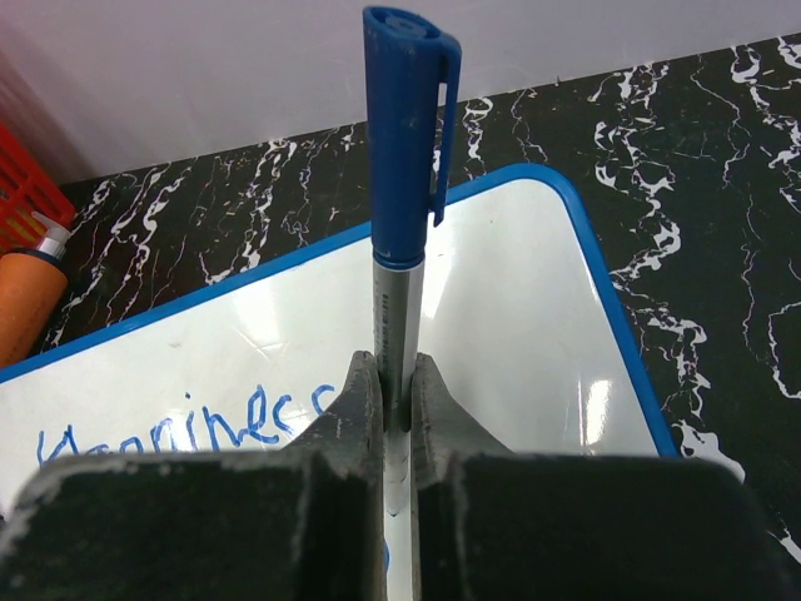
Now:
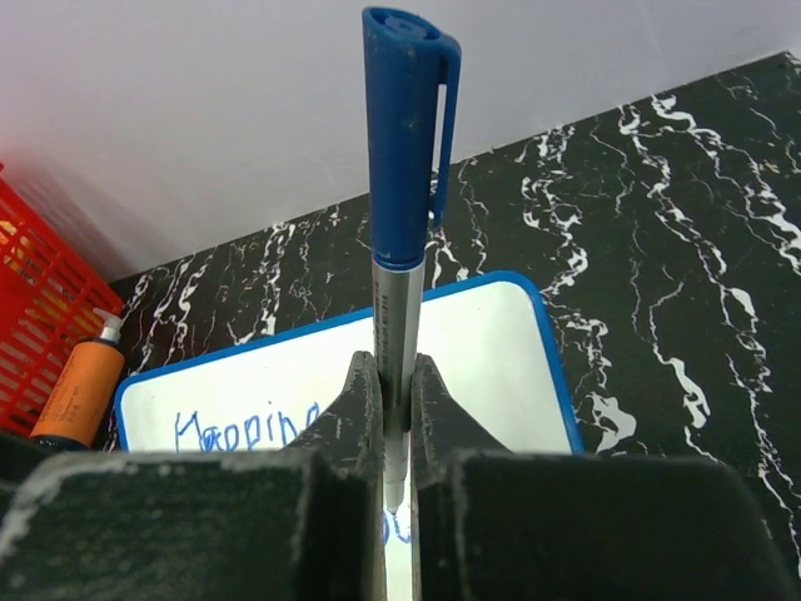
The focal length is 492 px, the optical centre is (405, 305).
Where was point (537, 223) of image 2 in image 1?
[613, 182]
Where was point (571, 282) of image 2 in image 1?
[657, 265]
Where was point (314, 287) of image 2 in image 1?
[313, 224]
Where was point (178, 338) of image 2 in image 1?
[137, 264]
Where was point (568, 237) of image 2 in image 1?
[655, 205]
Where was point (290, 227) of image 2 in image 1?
[291, 145]
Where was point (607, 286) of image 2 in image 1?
[708, 277]
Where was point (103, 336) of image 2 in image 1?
[42, 248]
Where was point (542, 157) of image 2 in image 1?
[624, 98]
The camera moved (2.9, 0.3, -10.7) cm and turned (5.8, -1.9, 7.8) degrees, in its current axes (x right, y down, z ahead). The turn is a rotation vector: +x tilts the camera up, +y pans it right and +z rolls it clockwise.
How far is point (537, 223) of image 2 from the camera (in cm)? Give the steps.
Same point in image 1: (613, 182)
Lens distortion: small
With the camera's turn undone = (613, 182) rotated by (-5.8, 1.9, -7.8) degrees = (612, 205)
Disparity in x = 612 - 537 = 75 px
Pixels from centre = 612 - 405 = 207 px
Depth = (focal length · move right - pixels from centre · move ahead) / disparity = (492 · 2.9 - 207 · (-10.7)) / 75 = (1426.8 - (-2214.9)) / 75 = 3641.7 / 75 = 48.6 cm
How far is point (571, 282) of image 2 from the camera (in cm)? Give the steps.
Same point in image 1: (657, 265)
Lens distortion: small
With the camera's turn undone = (657, 265) rotated by (-5.8, 1.9, -7.8) degrees = (672, 279)
Disparity in x = 672 - 571 = 101 px
Pixels from centre = 672 - 405 = 267 px
Depth = (focal length · move right - pixels from centre · move ahead) / disparity = (492 · 2.9 - 267 · (-10.7)) / 101 = (1426.8 - (-2856.9)) / 101 = 4283.7 / 101 = 42.4 cm
